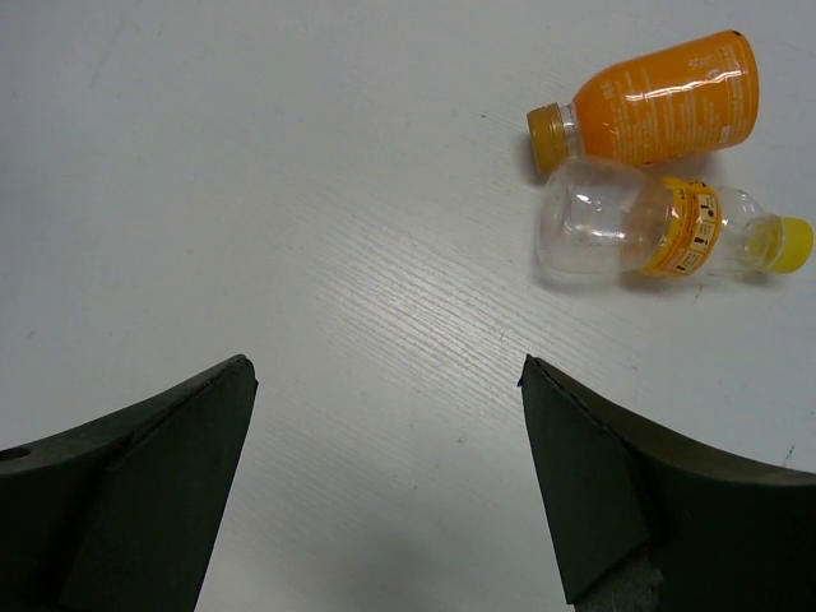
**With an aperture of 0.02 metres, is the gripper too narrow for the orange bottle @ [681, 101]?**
yes

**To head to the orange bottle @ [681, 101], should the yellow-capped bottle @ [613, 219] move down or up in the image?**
up

